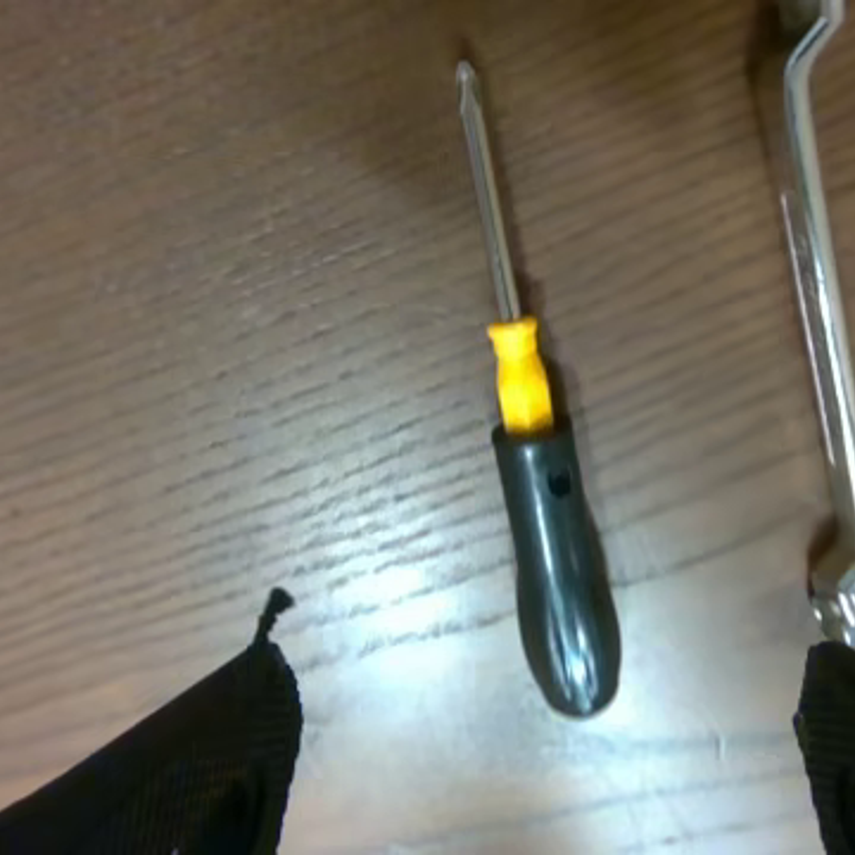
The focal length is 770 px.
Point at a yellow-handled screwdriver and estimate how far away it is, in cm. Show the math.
Position in the image: (568, 628)
Endpoints: (457, 71), (586, 716)
Span in the image = √((586 − 457)² + (716 − 71)²) = 658 px
Actual span ≈ 14.6 cm
Depth = focal length × actual span ÷ span in the image = 770 × 14.6 ÷ 658 = 17.1 cm
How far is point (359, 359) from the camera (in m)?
0.17
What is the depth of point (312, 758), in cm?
21.0
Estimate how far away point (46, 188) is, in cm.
15.5
